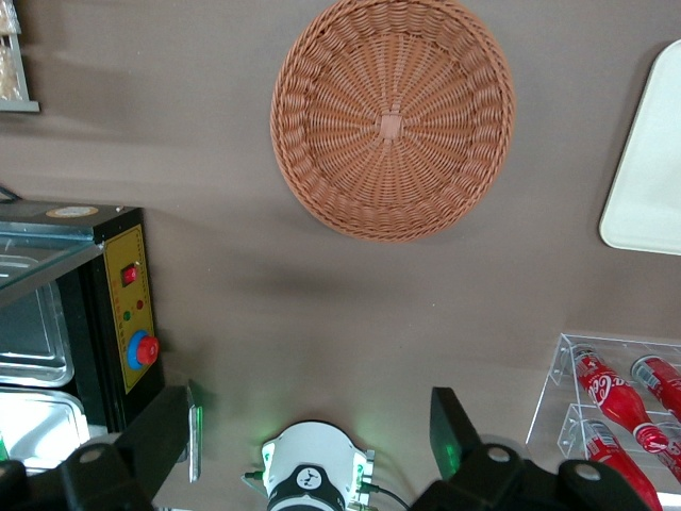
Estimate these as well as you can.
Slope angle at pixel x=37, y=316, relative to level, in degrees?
5°
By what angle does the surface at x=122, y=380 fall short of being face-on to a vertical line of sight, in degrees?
83°
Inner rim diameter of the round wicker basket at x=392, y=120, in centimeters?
27 centimetres
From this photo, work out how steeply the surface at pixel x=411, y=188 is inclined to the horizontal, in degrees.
1°
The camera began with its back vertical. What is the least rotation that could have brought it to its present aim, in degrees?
71°
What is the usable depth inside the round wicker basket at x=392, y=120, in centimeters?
4 centimetres
